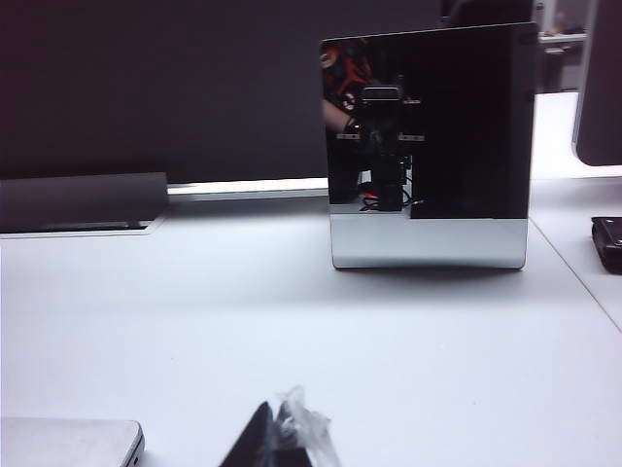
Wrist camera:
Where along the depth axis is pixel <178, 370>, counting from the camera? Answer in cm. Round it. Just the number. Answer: 35
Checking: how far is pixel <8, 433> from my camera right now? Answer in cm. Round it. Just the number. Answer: 28
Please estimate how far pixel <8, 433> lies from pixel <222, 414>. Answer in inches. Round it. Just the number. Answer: 5
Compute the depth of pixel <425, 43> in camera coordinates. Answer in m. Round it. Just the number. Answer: 0.40
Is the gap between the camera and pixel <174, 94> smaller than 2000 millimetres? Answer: Yes.
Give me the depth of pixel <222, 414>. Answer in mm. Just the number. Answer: 309
